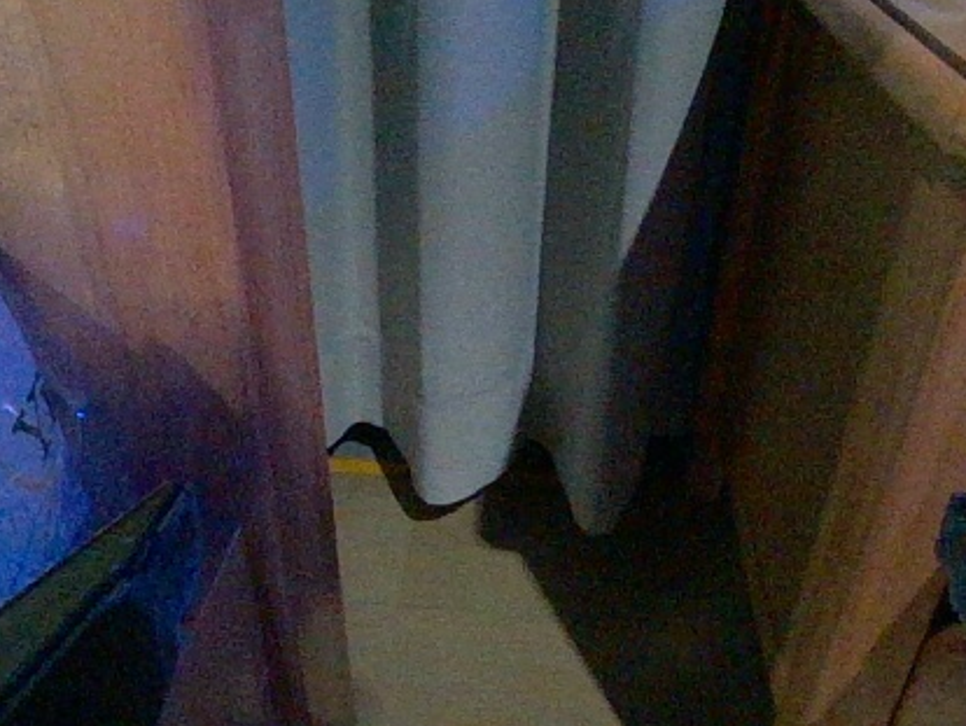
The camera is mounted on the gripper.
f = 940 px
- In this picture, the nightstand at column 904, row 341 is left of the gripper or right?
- right
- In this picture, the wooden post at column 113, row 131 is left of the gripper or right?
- left
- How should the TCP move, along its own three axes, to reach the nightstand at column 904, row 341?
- right 15.8 cm; down 11.9 cm; forward 23.8 cm
